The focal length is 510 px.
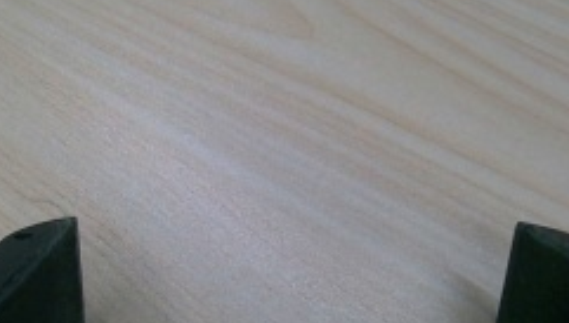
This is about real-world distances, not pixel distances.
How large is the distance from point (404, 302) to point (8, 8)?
130 mm

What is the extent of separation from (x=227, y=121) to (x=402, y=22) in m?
0.059

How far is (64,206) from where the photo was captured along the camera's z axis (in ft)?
0.358

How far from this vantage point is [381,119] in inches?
5.08

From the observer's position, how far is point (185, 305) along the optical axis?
0.326 feet

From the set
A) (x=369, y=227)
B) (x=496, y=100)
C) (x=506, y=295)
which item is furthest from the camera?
(x=496, y=100)

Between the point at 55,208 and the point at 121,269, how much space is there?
0.022 metres

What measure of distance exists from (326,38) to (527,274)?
0.082 metres

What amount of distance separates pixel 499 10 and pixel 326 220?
0.085m

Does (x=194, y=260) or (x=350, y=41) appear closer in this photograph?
(x=194, y=260)

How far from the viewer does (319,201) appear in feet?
0.377

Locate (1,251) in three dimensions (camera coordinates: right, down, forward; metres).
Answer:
(-0.040, 0.012, 0.068)

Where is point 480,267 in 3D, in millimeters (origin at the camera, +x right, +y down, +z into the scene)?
(41, 22, 109)

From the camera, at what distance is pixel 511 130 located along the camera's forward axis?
0.130 m

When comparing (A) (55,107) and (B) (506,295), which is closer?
(B) (506,295)

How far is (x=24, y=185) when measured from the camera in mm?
111

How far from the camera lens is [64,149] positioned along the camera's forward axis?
0.117 m

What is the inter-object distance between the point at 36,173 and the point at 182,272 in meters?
0.042

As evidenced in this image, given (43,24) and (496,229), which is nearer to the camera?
(496,229)

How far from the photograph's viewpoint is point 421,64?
0.140 m

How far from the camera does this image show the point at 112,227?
0.107 meters

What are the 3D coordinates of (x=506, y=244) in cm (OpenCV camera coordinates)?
(4.7, 1.8, 11.3)

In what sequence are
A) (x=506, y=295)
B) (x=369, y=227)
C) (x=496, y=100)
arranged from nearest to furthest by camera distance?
(x=506, y=295) < (x=369, y=227) < (x=496, y=100)
